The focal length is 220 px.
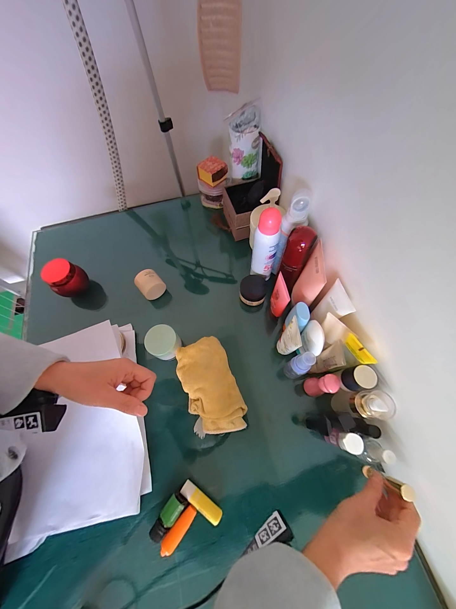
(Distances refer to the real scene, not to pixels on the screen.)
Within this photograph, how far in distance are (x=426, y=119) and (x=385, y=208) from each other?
0.696 feet

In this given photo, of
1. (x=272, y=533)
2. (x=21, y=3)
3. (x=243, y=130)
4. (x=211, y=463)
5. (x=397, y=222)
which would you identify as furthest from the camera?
(x=211, y=463)

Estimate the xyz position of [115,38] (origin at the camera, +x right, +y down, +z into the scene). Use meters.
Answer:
(-0.300, -0.707, 0.591)

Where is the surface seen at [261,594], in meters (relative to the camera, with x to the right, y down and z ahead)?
(0.032, 0.278, 0.213)

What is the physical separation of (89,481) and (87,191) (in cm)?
85.4

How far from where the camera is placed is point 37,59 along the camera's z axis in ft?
1.344

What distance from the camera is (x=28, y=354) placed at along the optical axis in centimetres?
25.2

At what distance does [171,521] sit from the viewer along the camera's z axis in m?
0.318

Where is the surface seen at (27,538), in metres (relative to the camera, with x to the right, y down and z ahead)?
(-0.297, 0.346, 0.329)

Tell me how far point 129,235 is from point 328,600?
0.854m

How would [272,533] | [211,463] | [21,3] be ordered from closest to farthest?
[272,533] < [21,3] < [211,463]

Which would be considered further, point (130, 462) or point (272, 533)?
point (130, 462)

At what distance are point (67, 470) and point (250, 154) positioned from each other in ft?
2.322

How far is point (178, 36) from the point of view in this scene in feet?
2.126

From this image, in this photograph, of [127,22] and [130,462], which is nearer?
[130,462]

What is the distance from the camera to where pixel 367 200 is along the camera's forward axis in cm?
65.9

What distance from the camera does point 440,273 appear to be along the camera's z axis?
2.161 feet

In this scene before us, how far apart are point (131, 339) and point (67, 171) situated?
0.649 metres

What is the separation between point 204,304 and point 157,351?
2.806 ft

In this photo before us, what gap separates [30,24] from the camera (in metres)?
0.341

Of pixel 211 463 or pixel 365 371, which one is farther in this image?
pixel 211 463

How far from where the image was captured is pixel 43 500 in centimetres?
35.0

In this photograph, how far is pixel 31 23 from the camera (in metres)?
0.338
